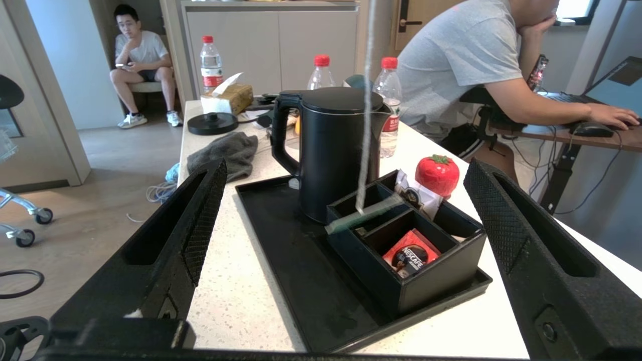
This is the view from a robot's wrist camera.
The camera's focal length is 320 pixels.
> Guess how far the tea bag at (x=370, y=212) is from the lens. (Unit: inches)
Close to 18.0in.
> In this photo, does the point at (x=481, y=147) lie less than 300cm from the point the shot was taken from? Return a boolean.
True
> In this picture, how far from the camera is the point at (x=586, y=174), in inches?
57.6in, roughly.
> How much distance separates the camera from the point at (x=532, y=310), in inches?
The point at (x=532, y=310) sits about 3.3in away.
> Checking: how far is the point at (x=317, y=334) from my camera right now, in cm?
Roughly 34.7cm.
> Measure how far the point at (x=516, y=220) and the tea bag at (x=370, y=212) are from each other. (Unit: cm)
The distance is about 36.6cm.
